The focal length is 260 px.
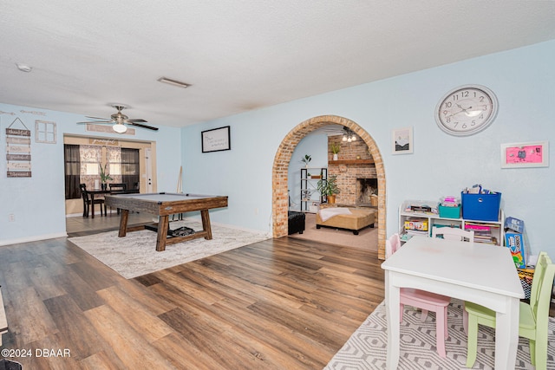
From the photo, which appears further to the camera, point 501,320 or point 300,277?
point 300,277

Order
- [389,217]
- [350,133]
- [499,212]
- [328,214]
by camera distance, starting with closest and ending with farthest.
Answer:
[499,212]
[389,217]
[328,214]
[350,133]

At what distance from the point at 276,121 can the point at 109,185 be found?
5.65 m

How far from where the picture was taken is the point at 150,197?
4762 mm

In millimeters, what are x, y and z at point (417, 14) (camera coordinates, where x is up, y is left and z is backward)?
(1374, -1126, -2104)

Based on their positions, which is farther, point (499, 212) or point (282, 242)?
point (282, 242)

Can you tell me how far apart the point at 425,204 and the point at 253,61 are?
105 inches

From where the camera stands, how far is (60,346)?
72.5 inches

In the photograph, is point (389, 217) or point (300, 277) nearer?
point (300, 277)

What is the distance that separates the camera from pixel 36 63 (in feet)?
9.55

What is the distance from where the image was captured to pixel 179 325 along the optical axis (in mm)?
2094

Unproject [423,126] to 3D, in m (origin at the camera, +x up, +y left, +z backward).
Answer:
(0.74, -1.83, -3.28)

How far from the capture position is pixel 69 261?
3.61 meters

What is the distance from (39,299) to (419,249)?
3451 millimetres

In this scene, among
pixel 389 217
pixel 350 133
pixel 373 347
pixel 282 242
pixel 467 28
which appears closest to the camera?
pixel 373 347

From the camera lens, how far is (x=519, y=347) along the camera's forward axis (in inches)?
72.7

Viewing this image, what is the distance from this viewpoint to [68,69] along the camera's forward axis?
309cm

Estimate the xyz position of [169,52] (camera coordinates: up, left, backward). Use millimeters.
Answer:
(1368, 1114, -2697)

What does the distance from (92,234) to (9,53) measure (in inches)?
142

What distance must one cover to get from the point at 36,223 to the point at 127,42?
4.29m

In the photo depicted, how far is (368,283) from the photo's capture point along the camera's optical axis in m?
2.85

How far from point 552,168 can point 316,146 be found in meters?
6.08

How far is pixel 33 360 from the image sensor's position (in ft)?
5.58
